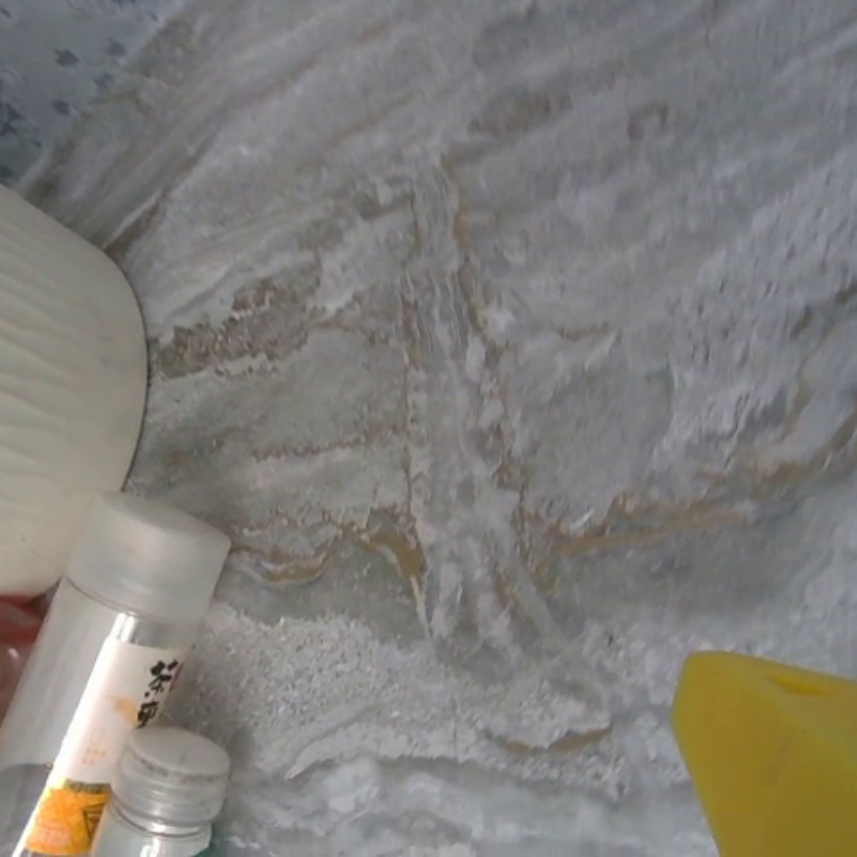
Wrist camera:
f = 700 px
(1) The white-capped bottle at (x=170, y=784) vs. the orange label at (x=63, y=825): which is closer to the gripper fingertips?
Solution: white-capped bottle
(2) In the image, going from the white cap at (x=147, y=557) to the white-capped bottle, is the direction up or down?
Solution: down
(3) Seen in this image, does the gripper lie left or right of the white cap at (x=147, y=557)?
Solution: right
